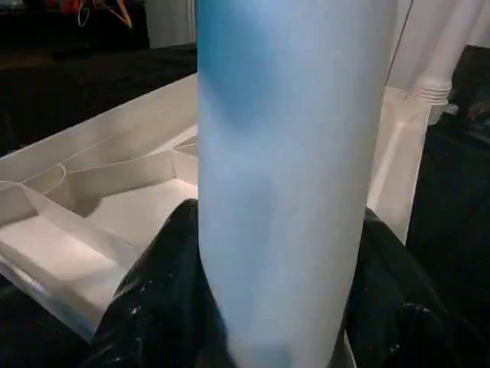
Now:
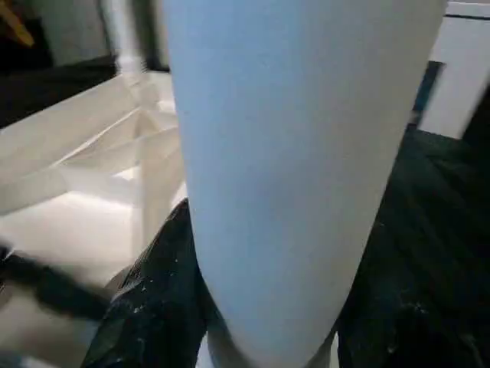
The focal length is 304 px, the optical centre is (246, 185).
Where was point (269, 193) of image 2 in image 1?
out of view
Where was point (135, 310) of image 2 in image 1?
on the gripper
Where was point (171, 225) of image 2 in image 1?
on the gripper
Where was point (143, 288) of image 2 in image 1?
on the gripper
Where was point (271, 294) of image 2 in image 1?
out of view
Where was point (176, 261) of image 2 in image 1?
on the gripper
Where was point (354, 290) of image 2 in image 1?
on the gripper
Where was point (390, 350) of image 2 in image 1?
on the gripper
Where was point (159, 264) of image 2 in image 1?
on the gripper
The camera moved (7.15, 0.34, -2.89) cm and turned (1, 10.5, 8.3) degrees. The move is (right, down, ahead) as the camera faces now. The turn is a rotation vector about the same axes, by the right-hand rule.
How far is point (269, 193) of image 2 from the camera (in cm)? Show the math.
Match in image 1: out of view, so can't triangulate
Depth by eye: about 5.3 cm
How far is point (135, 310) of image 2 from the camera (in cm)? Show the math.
Match in image 1: it moves with the camera, so can't triangulate
Depth by eye: about 5.7 cm
